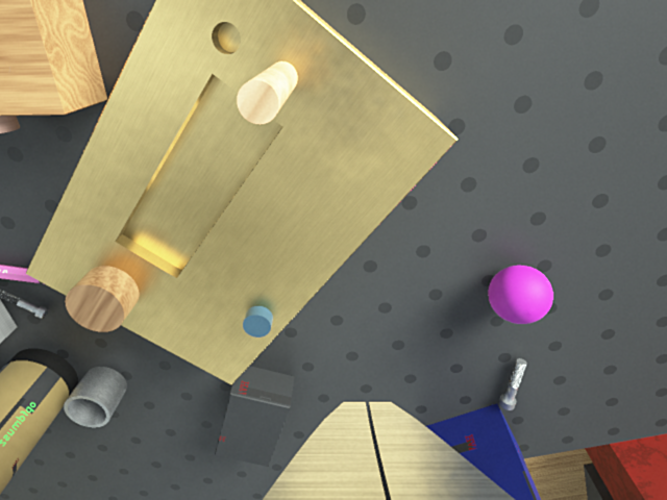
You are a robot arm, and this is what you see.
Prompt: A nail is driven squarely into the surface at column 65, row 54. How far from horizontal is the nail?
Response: 0°

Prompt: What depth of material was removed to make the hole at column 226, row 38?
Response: 0.01 metres

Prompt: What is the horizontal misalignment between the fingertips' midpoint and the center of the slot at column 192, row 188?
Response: 0.09 metres

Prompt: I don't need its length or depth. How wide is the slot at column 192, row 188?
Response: 0.04 metres

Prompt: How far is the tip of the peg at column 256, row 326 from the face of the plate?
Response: 0.01 metres

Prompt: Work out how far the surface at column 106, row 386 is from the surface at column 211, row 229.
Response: 0.20 metres

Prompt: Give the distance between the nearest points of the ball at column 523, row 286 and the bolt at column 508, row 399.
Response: 0.06 metres

